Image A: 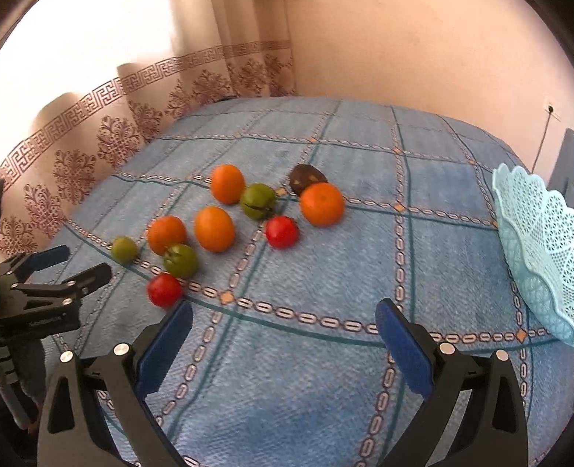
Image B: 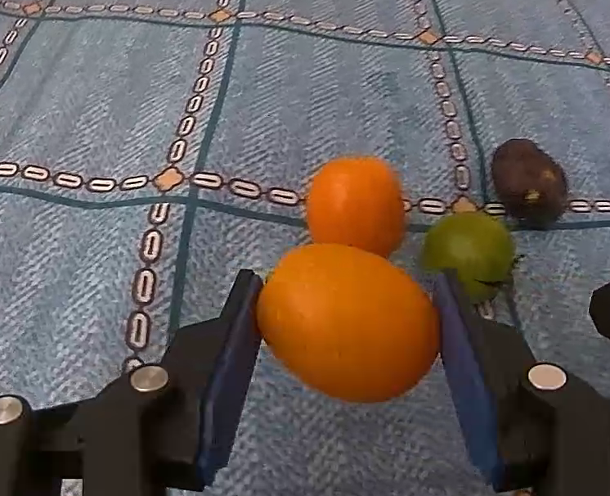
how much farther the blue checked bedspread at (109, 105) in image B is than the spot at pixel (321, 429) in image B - 64 mm
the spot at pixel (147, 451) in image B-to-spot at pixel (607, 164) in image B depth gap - 163 mm
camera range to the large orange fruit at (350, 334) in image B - 106 mm
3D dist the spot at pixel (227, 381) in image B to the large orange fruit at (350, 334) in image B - 29 mm
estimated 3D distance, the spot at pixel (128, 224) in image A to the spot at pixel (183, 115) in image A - 418 mm
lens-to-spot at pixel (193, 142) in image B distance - 213 mm
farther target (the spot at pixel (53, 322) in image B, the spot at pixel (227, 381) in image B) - the spot at pixel (53, 322) in image B
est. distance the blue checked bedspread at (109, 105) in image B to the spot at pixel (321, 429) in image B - 172 mm
